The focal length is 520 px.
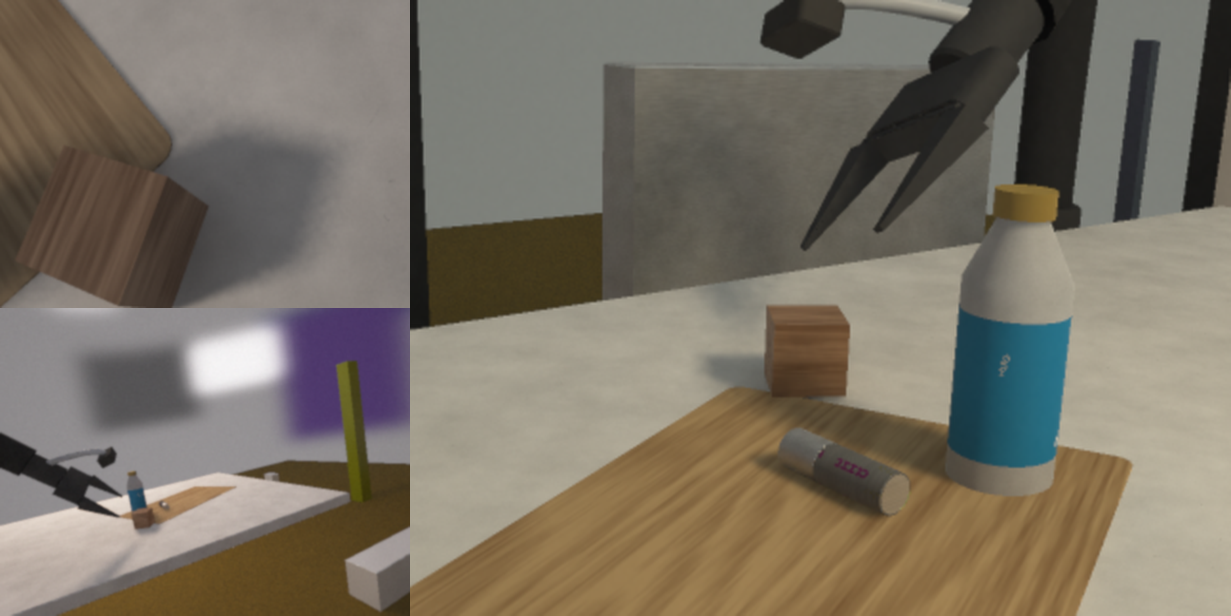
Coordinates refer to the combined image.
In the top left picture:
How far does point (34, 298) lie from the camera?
0.751 ft

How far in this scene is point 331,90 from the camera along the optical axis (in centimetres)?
21.5

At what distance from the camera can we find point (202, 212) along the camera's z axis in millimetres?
210

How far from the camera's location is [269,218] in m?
0.21

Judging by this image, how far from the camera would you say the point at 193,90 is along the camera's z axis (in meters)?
0.24

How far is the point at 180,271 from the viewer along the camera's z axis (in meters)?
0.20

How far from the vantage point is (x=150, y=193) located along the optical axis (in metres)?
0.17

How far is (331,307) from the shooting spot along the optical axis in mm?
189

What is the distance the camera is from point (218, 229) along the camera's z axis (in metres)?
0.21
